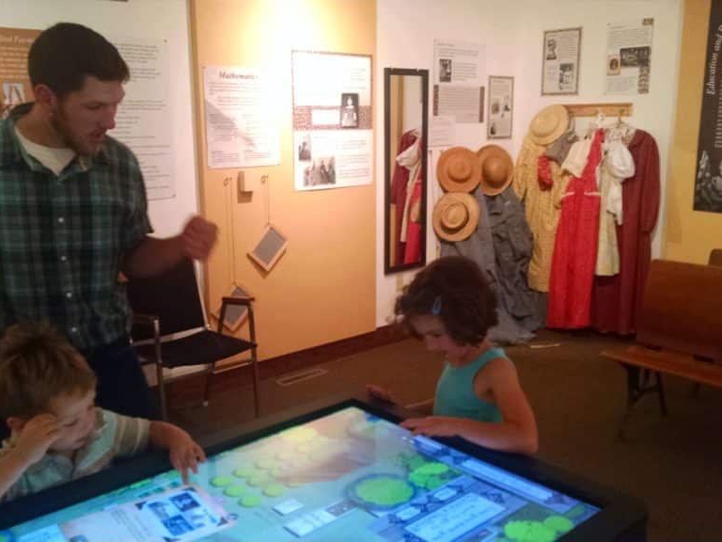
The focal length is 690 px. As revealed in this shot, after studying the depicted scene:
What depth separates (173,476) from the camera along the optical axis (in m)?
1.34

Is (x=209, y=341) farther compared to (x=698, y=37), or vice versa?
(x=698, y=37)

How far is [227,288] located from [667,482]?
2349mm

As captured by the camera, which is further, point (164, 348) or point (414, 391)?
point (414, 391)

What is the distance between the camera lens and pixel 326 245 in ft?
14.0

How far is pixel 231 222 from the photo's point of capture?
3.79 metres

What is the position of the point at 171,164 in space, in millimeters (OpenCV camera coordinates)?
(-984, -554, 3533)

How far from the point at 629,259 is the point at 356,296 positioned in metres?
1.86

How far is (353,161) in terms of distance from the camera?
4.33 metres

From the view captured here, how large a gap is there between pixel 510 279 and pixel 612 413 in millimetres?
1588

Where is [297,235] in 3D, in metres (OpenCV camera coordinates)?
(-0.38, -0.21, 4.10)

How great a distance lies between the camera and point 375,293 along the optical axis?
463 centimetres

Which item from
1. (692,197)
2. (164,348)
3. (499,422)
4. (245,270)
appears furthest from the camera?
(692,197)

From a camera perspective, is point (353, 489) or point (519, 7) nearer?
point (353, 489)

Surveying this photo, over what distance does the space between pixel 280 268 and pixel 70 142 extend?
2.58m

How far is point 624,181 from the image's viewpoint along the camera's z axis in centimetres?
469

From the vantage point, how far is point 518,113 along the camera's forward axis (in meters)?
5.38

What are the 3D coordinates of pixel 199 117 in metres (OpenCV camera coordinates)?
(-0.85, -0.81, 3.58)

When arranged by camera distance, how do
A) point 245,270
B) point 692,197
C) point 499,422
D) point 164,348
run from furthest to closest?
1. point 692,197
2. point 245,270
3. point 164,348
4. point 499,422

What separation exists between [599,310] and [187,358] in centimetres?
303

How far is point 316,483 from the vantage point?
4.37ft

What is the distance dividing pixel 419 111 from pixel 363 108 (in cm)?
53

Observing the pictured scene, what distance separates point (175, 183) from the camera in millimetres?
3570
